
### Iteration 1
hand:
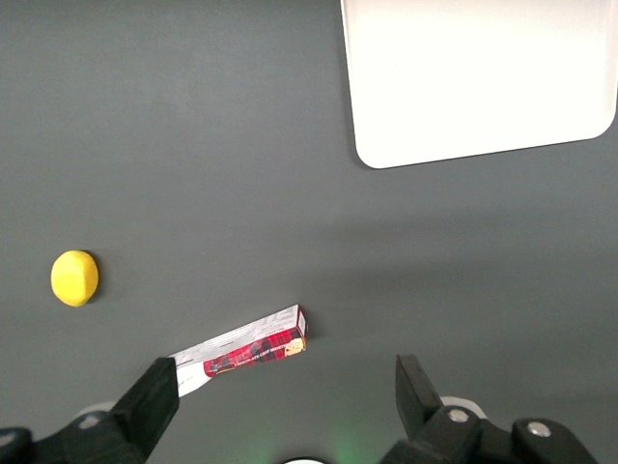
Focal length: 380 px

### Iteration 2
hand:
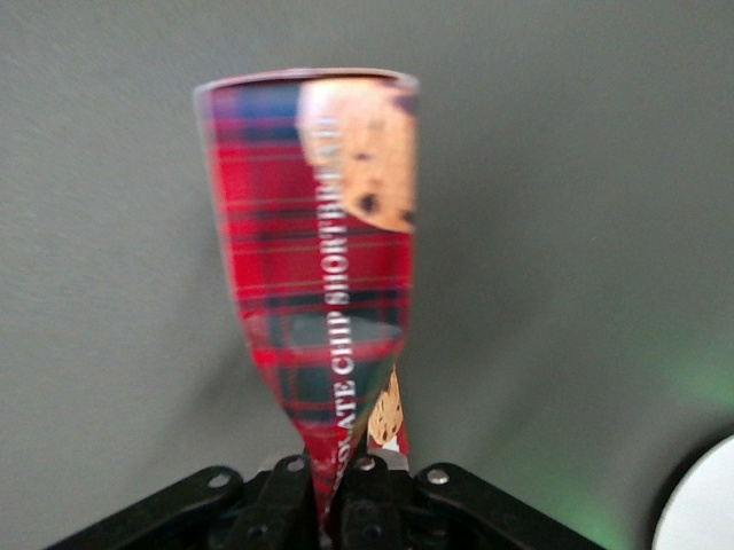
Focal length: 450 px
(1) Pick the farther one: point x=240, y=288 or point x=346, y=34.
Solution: point x=346, y=34
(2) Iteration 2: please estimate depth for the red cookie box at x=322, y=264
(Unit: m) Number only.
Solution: 0.101
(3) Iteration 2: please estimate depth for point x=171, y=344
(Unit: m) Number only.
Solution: 0.186
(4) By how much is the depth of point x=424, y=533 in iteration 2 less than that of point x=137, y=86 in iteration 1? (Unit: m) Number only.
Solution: 0.408
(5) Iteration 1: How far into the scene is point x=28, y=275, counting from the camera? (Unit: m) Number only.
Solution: 0.576
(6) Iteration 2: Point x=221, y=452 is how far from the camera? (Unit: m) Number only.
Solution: 0.204
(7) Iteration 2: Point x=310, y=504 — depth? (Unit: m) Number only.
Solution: 0.106
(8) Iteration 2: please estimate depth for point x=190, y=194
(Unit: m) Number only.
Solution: 0.175
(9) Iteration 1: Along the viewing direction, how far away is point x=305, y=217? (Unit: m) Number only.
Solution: 0.566
